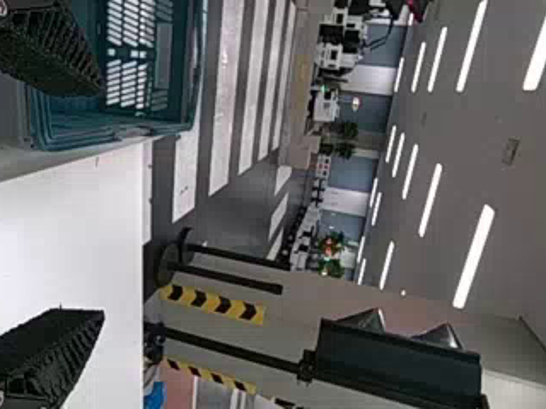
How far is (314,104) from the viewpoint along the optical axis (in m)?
8.974

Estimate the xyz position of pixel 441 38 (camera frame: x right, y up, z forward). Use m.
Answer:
(3.476, 3.471, 7.946)

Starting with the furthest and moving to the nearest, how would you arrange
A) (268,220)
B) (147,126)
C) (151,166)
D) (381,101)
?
(381,101) > (268,220) > (151,166) > (147,126)

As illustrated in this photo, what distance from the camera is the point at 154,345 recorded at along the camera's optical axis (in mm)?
2675

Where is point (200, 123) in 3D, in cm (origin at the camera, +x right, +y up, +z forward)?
(-57.8, 64.2, 289.0)

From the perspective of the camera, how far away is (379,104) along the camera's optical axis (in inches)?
574.91

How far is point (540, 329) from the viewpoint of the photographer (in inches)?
109.44

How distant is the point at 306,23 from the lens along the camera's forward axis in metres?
6.557

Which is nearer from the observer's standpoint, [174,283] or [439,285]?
[174,283]

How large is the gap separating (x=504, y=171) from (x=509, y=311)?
139.6 cm

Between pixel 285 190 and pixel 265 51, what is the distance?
4482 millimetres

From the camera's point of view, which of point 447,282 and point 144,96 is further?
point 447,282

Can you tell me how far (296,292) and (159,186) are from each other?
136.0 centimetres

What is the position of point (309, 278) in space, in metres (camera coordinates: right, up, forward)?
(0.306, -0.638, 3.218)

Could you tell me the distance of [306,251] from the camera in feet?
33.735

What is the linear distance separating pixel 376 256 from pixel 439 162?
4.907 metres

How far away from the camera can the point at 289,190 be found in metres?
9.131

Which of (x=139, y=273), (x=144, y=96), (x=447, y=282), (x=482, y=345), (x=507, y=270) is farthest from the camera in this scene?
(x=447, y=282)

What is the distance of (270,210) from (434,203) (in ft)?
9.101

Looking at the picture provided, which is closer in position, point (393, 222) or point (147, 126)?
point (147, 126)

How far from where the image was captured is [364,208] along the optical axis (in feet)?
51.002

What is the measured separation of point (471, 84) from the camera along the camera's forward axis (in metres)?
5.427

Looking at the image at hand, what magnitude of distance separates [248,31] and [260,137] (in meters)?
1.598
